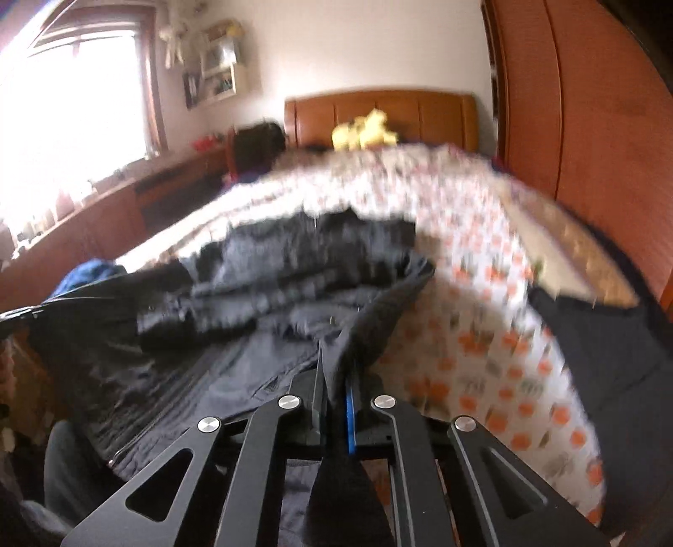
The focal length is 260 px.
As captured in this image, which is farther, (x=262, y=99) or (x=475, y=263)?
(x=262, y=99)

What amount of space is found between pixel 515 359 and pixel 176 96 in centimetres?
270.7

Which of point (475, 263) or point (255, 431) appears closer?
point (255, 431)

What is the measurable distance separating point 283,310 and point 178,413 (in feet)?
0.63

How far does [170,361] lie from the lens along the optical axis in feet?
0.94

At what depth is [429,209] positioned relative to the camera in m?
0.70

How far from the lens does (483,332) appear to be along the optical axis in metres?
0.31

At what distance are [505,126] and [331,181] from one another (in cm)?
117.4

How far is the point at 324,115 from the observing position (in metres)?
1.68

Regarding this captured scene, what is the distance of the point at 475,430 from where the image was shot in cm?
5.9

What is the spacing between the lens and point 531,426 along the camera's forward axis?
173mm

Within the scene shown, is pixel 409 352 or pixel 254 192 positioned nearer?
pixel 409 352

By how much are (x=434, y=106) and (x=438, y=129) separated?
0.19m

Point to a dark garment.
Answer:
[606,362]

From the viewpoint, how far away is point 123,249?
3.437ft

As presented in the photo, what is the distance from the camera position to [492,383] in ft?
0.77

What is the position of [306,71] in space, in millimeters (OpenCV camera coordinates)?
(-254, -1746, 1551)

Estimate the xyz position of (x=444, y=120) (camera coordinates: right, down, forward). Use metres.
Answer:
(0.776, -1.201, 1.476)
